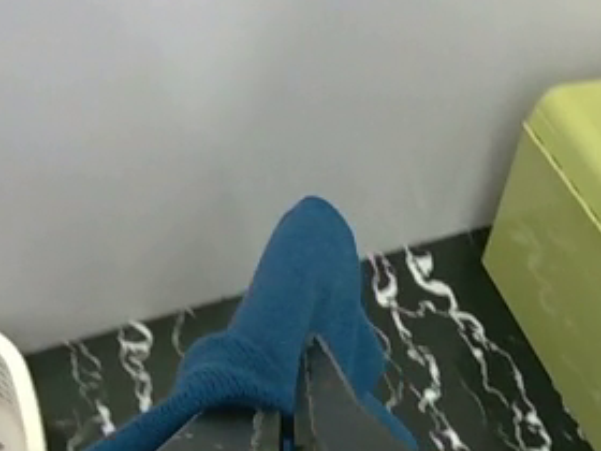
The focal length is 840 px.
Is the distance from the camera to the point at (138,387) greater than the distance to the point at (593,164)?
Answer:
Yes
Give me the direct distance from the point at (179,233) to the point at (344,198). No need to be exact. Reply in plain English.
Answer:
The distance is about 5 inches.
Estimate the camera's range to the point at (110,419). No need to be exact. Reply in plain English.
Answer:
Its depth is about 26 inches.
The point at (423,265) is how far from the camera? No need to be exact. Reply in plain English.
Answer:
Roughly 29 inches.
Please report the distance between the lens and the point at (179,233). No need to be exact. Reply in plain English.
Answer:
25 inches or so.
